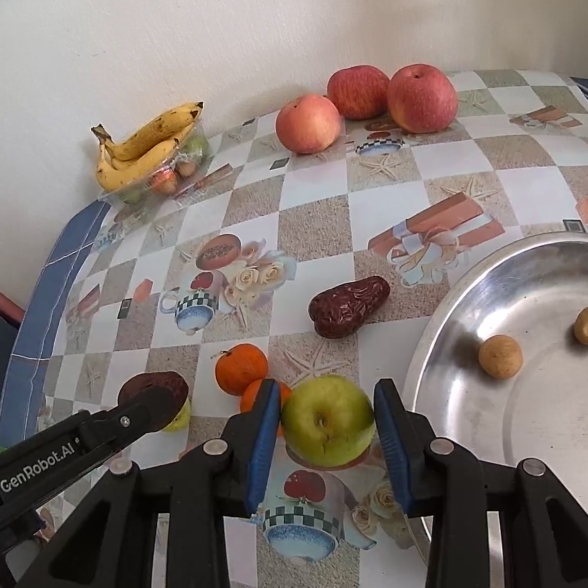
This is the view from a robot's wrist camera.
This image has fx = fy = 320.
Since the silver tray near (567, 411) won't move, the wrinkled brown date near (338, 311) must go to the right in the image to meet it.
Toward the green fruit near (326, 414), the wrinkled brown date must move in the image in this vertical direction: down.
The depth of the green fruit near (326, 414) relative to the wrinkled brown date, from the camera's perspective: closer.
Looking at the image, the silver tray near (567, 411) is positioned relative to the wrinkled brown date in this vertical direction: down.
